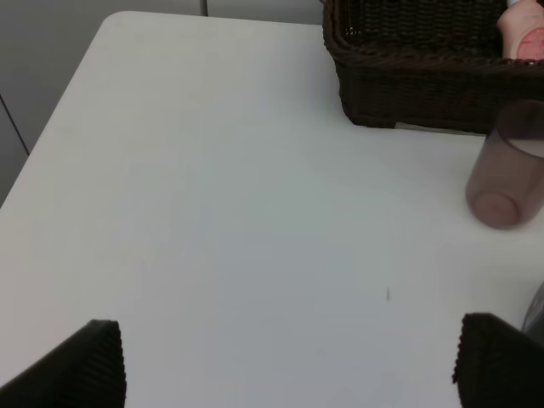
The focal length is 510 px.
Question: Horizontally speaking, would a leftward step take the gripper away from the dark basket located at (420, 63)?
Answer: yes

Question: if the gripper shifts left, is it moving toward the cup?
Answer: no

Question: quick one: in the image, would the cup go down or up to get to the dark basket located at (420, 63)?
Answer: up

